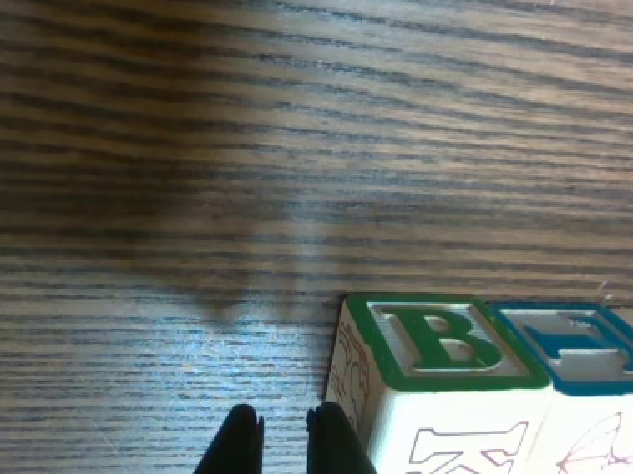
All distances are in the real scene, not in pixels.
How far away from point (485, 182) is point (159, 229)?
0.200 feet

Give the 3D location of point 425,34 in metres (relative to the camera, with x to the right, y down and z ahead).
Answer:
(0.018, -0.033, 0.091)

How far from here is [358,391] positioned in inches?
3.81

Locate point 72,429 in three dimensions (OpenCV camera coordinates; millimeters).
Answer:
(-52, 41, 110)

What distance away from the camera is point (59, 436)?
4.36 inches

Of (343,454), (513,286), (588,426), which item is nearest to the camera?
(343,454)

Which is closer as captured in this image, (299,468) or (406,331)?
(406,331)

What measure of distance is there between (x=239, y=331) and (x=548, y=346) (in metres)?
0.059

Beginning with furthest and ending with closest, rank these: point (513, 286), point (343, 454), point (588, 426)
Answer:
point (513, 286) → point (588, 426) → point (343, 454)

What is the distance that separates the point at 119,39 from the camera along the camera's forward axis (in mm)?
82

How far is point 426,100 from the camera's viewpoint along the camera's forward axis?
0.313ft

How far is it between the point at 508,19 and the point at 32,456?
12.6 cm

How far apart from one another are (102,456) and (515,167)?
10.4 cm

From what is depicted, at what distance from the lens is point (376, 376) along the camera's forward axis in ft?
0.290

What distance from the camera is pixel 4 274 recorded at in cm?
9.3

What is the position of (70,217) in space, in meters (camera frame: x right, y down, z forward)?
(-0.043, -0.003, 0.092)

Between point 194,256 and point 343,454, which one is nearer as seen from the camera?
point 343,454

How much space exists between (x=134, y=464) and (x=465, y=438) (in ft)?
0.239

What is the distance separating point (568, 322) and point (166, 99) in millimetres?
89

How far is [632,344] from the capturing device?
108 mm

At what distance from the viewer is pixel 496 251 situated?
0.366 feet

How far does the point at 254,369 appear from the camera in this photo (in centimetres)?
11.3

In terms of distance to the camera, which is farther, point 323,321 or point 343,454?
point 323,321
